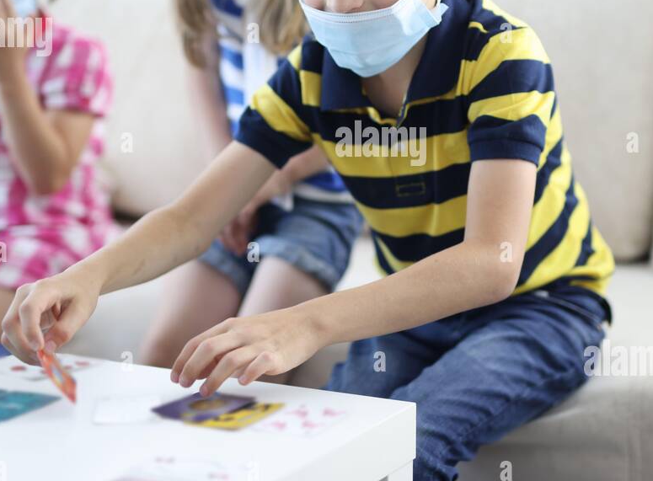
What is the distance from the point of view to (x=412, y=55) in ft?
3.85

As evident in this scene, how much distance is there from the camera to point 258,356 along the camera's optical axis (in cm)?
89

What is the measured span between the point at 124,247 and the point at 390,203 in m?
0.31

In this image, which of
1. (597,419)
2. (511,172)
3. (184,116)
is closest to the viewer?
(511,172)

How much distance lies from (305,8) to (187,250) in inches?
11.6

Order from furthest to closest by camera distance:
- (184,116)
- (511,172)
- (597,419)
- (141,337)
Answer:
(184,116) → (141,337) → (597,419) → (511,172)

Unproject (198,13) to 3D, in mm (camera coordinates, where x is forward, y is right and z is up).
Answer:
(1593, -192, 340)

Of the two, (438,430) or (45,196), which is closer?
(438,430)

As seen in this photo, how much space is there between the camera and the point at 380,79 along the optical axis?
1201mm

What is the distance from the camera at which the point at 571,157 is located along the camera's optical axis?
66.8 inches

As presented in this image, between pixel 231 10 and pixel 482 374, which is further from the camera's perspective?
pixel 231 10

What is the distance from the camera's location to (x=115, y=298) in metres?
1.60

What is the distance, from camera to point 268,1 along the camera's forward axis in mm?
1489

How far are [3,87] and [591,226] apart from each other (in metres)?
0.91

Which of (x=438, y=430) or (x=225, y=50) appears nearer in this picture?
(x=438, y=430)

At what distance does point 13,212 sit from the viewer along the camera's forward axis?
1.73 m

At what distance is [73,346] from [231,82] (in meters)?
0.46

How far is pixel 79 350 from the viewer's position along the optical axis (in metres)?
1.60

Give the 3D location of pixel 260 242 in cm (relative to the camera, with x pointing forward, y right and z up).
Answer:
(152, -9, 0)

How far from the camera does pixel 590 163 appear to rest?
1.69 m

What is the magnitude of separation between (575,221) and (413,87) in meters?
0.27

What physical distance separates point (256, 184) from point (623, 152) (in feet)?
2.31

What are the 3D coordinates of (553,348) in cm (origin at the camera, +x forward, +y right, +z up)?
(119, 25, -12)
